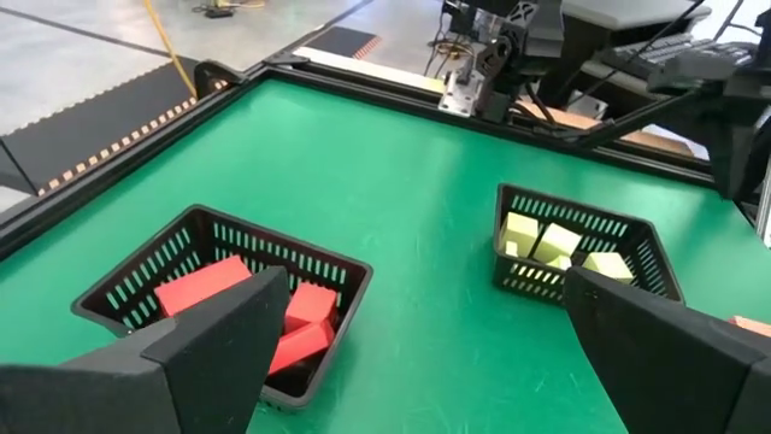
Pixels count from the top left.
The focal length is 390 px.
Work out how the tool tip must move in its own frame to touch the salmon-orange bar located at (315, 299). (Unit: centimeters) Format: JSON Count right and up and forward as positive. Answer: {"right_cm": -6.5, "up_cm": -9.8, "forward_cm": 15.6}
Work out how the tool tip must move in its own frame to touch the red block located at (186, 291). (Unit: centimeters) Format: JSON Use signs: + is right and up and forward. Answer: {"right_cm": -15.6, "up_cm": -8.7, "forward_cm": 14.7}
What distance lies between the yellow block located at (521, 227) and the tips of the gripper? (Unit: centimeters) Format: JSON Answer: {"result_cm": 30.8}
How far are the pincers' tips from the pale yellow cube located at (606, 263)? (Unit: centimeters) Format: JSON Answer: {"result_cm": 32.1}
